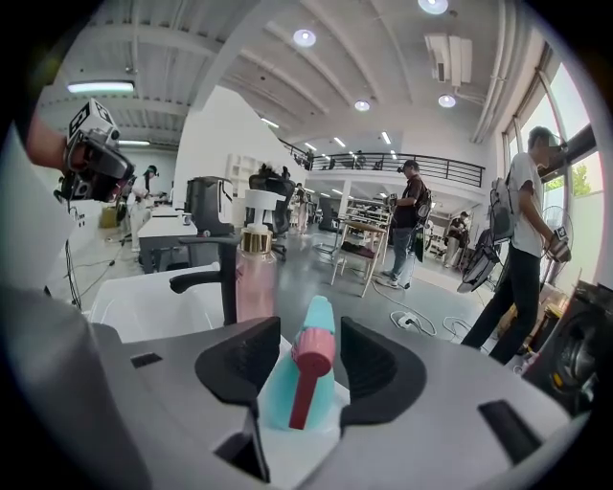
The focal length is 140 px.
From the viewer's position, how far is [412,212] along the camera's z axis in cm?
150.5

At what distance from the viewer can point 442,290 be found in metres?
1.836

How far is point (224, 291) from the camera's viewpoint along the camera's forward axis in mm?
240

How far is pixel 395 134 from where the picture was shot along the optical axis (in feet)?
16.730

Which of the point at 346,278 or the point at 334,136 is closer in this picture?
the point at 346,278

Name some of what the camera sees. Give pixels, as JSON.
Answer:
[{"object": "bottle", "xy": [308, 383]}]

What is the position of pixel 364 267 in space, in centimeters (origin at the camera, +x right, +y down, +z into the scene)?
(92.9, 36.1, 236.6)

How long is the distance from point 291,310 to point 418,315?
126.5 cm

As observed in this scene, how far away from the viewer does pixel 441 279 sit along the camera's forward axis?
2.311 meters

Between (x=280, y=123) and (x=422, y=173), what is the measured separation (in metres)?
7.983

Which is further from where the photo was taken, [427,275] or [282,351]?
[427,275]

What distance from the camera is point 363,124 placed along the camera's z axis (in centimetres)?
553.7

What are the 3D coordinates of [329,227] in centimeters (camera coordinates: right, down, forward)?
(40.1, -39.6, 298.2)

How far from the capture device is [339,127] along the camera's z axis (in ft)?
20.335

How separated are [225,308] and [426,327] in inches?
62.41

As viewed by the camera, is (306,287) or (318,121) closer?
(306,287)

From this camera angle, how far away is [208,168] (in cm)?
297.8

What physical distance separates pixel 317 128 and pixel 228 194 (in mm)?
7353
